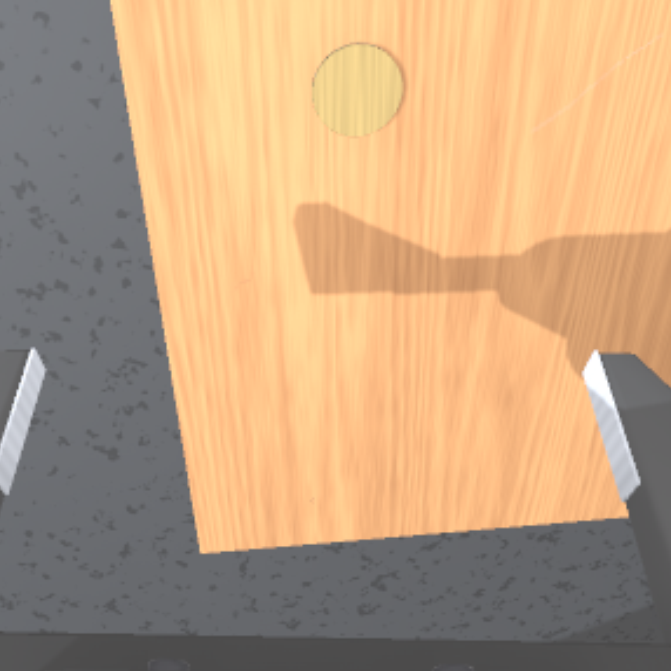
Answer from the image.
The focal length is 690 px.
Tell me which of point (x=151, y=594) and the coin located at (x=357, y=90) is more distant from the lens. Point (x=151, y=594)
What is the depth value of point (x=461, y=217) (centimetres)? 19.8 cm
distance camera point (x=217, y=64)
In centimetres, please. 16.6 cm
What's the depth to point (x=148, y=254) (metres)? 0.192 m
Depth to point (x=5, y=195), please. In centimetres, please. 17.7 cm
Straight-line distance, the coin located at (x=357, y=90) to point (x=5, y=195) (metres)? 0.097 m
